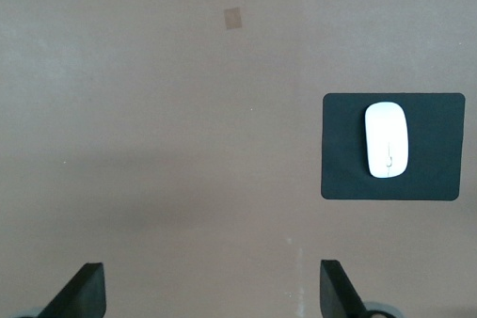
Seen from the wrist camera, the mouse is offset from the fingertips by 22.2 centimeters to the right.
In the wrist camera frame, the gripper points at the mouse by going up.
